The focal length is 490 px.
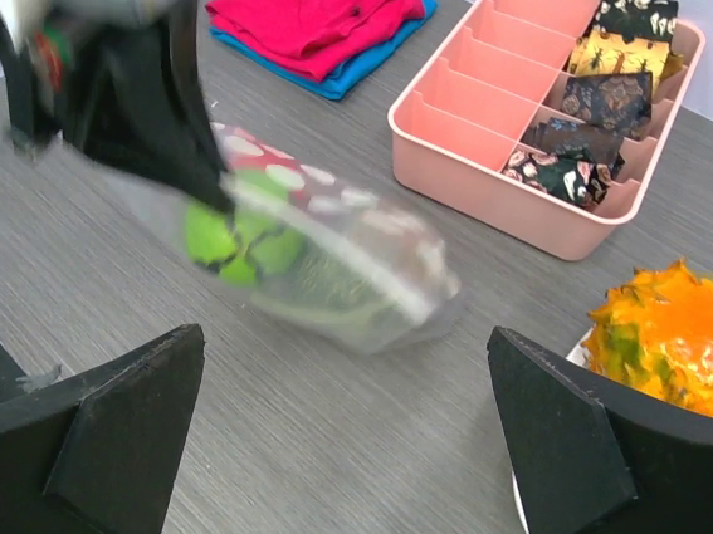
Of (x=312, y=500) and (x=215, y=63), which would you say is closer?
(x=312, y=500)

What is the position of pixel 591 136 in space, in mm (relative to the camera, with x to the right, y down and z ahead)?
(214, -119, 450)

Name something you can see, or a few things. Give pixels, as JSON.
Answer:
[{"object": "bag", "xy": [332, 261]}]

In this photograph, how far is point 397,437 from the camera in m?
0.40

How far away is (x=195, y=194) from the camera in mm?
257

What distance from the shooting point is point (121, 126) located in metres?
0.22

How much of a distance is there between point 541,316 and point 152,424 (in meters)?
0.41

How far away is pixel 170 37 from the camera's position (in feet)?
0.62

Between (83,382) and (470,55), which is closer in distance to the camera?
(83,382)

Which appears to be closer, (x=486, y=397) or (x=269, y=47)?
(x=486, y=397)

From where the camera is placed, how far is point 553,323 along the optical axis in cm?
45.1

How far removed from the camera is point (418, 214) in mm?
511

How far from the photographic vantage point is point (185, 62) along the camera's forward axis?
209 mm

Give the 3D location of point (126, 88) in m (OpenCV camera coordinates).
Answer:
(-0.086, -0.067, 0.184)

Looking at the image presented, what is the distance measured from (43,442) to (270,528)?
1.125ft

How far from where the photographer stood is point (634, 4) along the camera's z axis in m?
0.52

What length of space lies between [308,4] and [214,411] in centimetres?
51.2

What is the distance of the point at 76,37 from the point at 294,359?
1.030 ft
